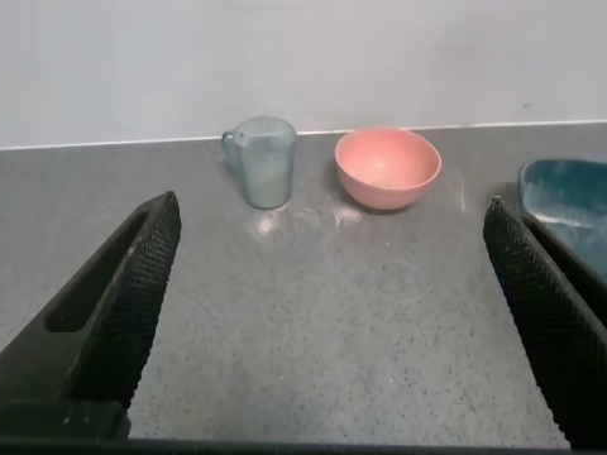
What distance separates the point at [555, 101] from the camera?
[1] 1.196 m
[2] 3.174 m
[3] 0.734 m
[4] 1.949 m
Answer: 3
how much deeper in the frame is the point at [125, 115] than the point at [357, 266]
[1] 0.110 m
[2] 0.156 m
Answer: 2
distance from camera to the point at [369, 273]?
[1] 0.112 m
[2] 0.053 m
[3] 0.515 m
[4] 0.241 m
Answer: 3
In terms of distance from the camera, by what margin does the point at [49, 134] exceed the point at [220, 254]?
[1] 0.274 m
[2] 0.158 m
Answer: 2
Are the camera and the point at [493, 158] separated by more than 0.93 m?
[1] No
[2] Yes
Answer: 1
